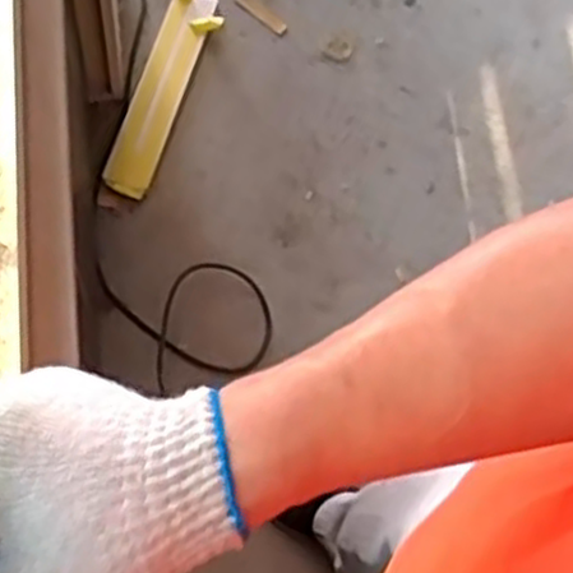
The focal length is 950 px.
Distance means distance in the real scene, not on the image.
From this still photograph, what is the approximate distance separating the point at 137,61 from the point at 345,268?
507mm

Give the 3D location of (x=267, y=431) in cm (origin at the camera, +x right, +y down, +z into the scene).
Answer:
(-0.7, 5.2, 34.1)

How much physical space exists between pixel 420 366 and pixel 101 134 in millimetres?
1284

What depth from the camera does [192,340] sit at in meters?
1.451

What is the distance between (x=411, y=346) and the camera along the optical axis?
36.1cm

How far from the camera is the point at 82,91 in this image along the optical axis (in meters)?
1.504

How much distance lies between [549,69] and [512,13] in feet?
0.435

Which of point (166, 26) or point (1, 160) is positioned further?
point (166, 26)

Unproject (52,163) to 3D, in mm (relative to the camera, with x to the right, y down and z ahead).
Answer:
(-165, -87, 660)

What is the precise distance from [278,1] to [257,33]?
105mm

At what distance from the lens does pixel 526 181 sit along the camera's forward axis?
163.2 centimetres

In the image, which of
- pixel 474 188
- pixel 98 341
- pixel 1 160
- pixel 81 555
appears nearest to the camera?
pixel 81 555

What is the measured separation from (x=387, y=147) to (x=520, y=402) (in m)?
1.270

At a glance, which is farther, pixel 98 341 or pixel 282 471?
pixel 98 341

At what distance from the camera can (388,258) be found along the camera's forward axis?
1.557 meters

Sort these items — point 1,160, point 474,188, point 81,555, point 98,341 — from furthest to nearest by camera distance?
1. point 474,188
2. point 98,341
3. point 1,160
4. point 81,555

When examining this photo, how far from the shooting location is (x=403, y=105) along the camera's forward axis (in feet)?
5.350

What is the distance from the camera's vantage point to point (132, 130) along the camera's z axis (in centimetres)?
155.5

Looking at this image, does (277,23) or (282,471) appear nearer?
(282,471)

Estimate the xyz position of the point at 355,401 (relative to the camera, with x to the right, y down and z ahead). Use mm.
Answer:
(25, 42, 351)

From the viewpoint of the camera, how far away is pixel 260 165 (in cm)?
157.4

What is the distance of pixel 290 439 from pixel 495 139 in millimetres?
1371

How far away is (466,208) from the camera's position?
5.267 ft
